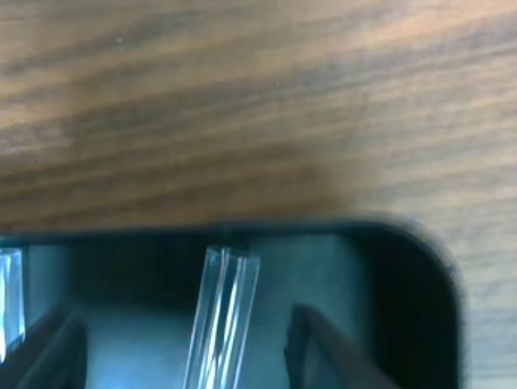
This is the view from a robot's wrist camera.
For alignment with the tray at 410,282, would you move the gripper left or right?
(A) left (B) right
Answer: (B) right
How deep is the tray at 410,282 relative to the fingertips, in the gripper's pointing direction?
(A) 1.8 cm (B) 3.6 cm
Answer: (B) 3.6 cm
